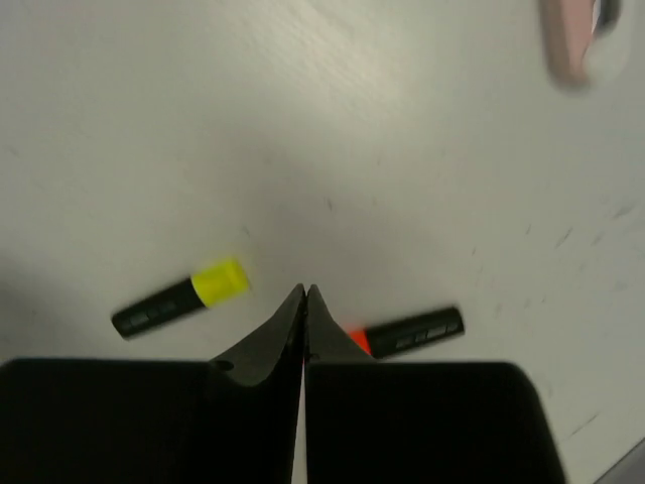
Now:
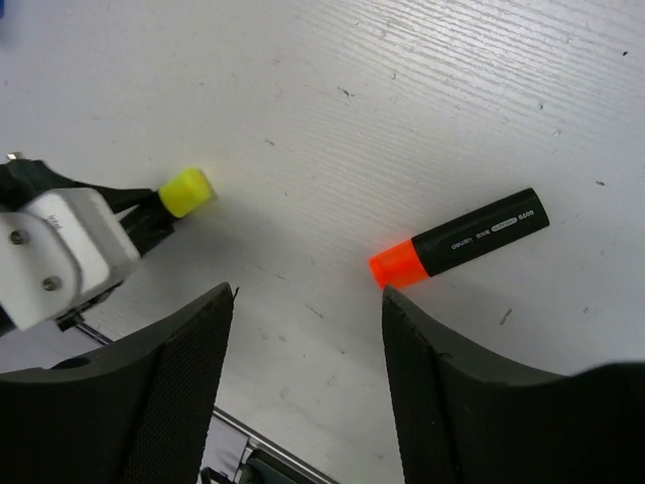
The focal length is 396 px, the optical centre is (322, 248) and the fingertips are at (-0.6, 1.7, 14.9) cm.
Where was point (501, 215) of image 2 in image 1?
[436, 324]
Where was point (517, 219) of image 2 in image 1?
[446, 330]
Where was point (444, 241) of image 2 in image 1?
[394, 338]
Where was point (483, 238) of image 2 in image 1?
[420, 339]
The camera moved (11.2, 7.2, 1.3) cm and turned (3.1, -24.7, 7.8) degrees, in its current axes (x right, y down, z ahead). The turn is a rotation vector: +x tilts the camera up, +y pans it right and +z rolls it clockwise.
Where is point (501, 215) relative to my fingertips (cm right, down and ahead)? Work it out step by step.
Match in image 1: (436, 324)
Lens distortion: small
Corrected for the turn = (436, 324) rotated by (-3.1, 24.7, -7.8) degrees = (682, 336)
Shift in x = 682 - 501 = 181 px
Pixels from centre = 682 - 322 = 360 px
Depth = (focal length * move right - pixels from centre * move ahead) / shift = (396 * 11.2 - 360 * 1.3) / 181 = (4435.2 - 468) / 181 = 3967.2 / 181 = 21.9 cm
Right of the camera = (x - centre x) * depth / focal length = (501 - 322) * 21.9 / 396 = 9.9 cm
Down from the camera = (y - centre y) * depth / focal length = (215 - 248) * 21.9 / 396 = -1.8 cm
Offset = (right, down, depth) - fingertips = (9.9, -1.8, 21.9) - (-0.6, 1.7, 14.9) = (10.5, -3.5, 7.0) cm
Between the fingers? no
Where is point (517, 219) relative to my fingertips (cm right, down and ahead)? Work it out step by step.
Match in image 1: (446, 330)
Lens distortion: small
Corrected for the turn = (446, 330) rotated by (-3.1, 24.7, -7.8) degrees = (700, 343)
Shift in x = 700 - 517 = 183 px
Pixels from centre = 700 - 322 = 378 px
Depth = (focal length * move right - pixels from centre * move ahead) / shift = (396 * 11.2 - 378 * 1.3) / 183 = (4435.2 - 491.4) / 183 = 3943.8 / 183 = 21.6 cm
Right of the camera = (x - centre x) * depth / focal length = (517 - 322) * 21.6 / 396 = 10.6 cm
Down from the camera = (y - centre y) * depth / focal length = (219 - 248) * 21.6 / 396 = -1.6 cm
Offset = (right, down, depth) - fingertips = (10.6, -1.6, 21.6) - (-0.6, 1.7, 14.9) = (11.2, -3.3, 6.7) cm
Between the fingers? no
